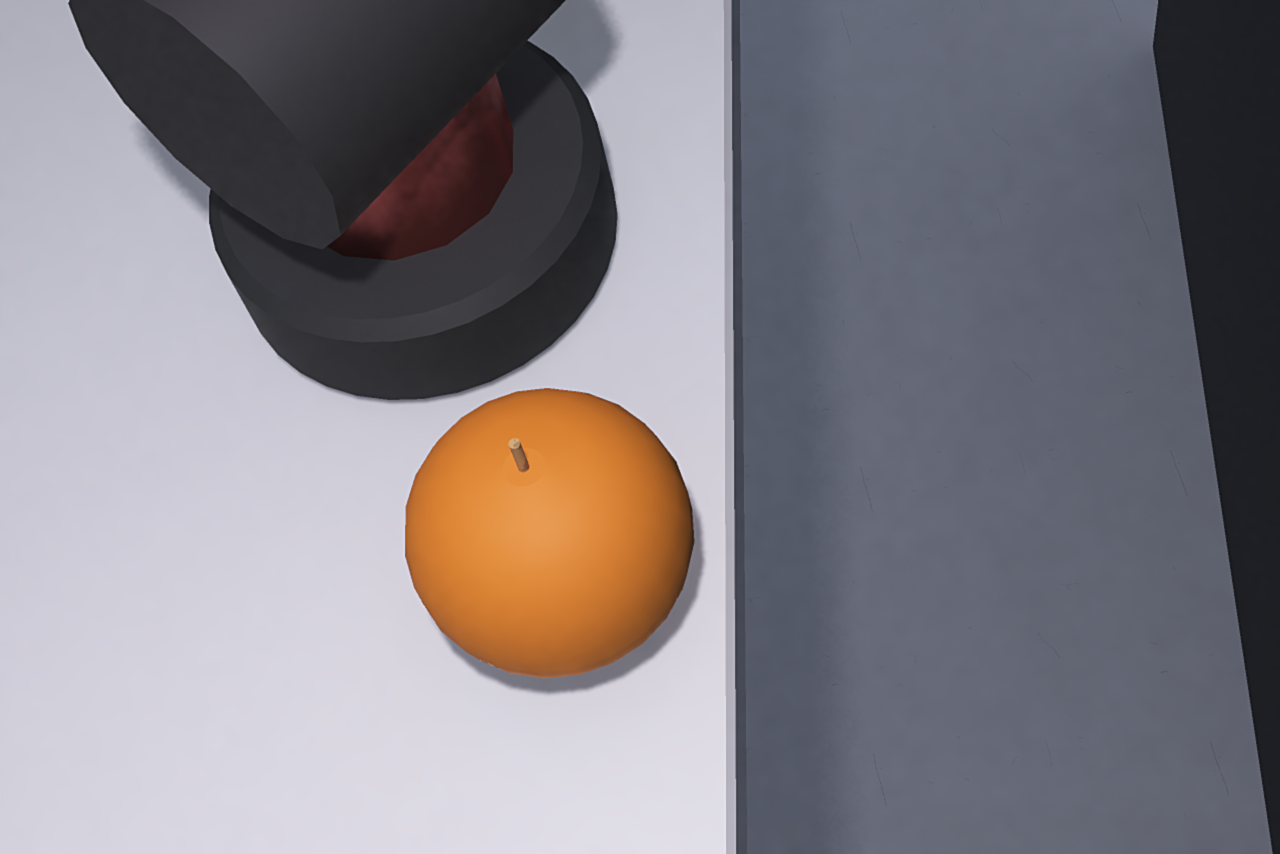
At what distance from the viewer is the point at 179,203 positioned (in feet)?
1.785

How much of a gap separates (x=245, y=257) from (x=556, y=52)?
0.388 ft

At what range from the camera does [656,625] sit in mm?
433

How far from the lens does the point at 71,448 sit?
1.664 feet

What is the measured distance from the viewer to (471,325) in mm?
473

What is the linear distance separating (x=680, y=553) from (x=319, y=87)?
12.5 centimetres

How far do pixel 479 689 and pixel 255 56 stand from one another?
15.5cm

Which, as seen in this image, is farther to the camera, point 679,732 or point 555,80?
point 555,80

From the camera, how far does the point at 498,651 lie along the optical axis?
422 millimetres

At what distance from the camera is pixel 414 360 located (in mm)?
480

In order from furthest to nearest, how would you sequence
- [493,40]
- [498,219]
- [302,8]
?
1. [498,219]
2. [493,40]
3. [302,8]

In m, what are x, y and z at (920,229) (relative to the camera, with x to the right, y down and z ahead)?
(0.228, -0.161, 1.594)

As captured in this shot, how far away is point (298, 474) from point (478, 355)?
56 mm

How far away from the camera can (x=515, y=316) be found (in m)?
0.479

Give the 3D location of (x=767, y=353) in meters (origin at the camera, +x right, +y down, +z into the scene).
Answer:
(0.101, -0.058, 1.555)

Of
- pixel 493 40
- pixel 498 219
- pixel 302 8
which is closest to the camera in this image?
pixel 302 8

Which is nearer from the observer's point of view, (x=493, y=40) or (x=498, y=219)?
(x=493, y=40)

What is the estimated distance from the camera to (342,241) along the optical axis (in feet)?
1.562

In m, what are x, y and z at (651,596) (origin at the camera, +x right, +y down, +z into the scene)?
(0.002, 0.036, 0.421)

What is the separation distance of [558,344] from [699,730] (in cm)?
11.3

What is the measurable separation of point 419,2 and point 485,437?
3.66 inches

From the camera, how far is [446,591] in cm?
41.9
